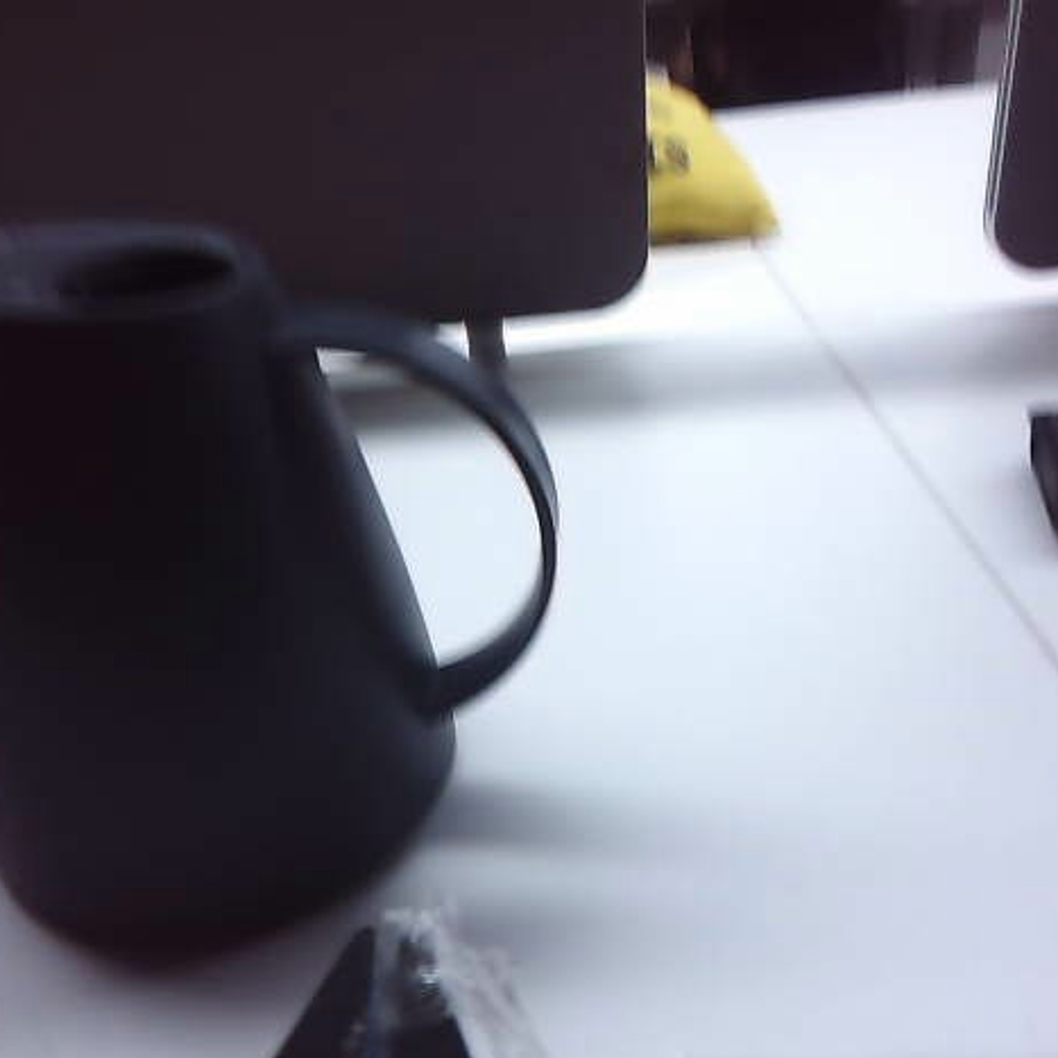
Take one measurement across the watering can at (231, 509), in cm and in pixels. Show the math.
Physical size ≈ 19.3 cm
Edge pixels: (212, 233), (261, 935)
Apparent size = √((261 - 212)² + (935 - 233)²) = 704 px
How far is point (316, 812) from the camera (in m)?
0.280
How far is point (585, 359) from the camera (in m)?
0.636
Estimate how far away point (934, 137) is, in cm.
104.1
